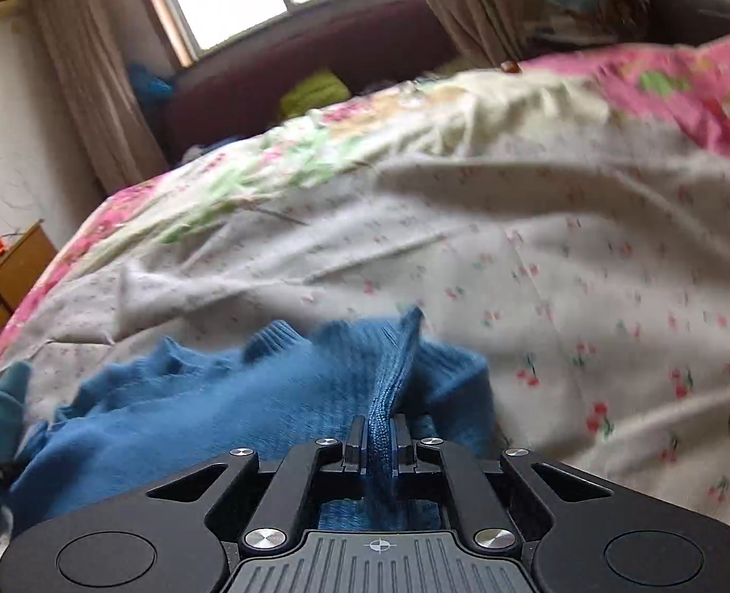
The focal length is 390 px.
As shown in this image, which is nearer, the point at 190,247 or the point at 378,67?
the point at 190,247

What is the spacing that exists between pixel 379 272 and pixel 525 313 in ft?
0.391

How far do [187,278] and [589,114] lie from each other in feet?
1.698

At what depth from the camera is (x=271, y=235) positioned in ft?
1.381

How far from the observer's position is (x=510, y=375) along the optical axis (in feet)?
0.586

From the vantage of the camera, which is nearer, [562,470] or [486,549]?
[486,549]

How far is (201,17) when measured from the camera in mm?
1752

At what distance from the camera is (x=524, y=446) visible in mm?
150

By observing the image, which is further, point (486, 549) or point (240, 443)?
point (240, 443)

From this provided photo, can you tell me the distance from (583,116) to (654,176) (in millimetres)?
204

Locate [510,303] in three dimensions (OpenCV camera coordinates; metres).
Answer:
(0.082, 0.003, 0.211)

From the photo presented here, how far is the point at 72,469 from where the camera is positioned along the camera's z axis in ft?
0.538

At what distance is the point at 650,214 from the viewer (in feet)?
0.724

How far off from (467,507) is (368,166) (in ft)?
1.436

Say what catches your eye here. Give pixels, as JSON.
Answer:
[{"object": "pink flowered quilt", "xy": [696, 88]}]

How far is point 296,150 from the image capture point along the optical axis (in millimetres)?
671

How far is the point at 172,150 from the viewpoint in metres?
1.977

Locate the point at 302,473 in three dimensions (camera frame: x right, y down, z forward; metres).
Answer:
(-0.014, 0.037, 0.077)
